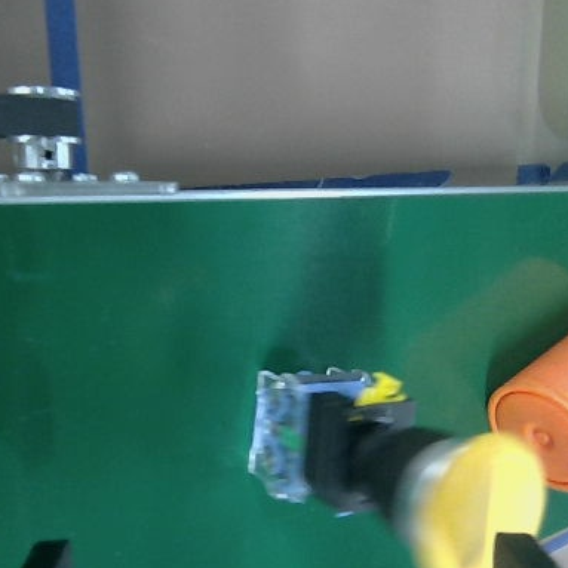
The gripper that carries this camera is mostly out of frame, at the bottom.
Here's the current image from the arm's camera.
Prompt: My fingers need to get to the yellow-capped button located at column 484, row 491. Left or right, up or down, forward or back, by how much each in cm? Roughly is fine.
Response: right: 5, then up: 1, then forward: 2

